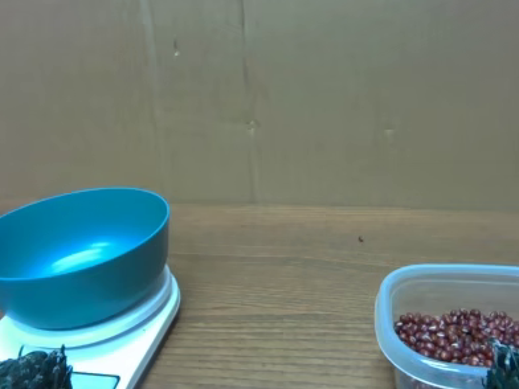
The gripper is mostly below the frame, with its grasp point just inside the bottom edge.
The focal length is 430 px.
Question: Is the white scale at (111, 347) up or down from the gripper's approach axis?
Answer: To aim directly at the white scale at (111, 347), the end effector must shift, in its own frame, down.

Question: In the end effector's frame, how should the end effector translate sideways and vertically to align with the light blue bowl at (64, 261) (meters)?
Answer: It's 0.218 m left and 0.147 m down in the gripper's frame.

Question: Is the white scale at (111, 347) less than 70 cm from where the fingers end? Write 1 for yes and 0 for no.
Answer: 1

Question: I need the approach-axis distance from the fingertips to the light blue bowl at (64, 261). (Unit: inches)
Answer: Still 11.8 in.

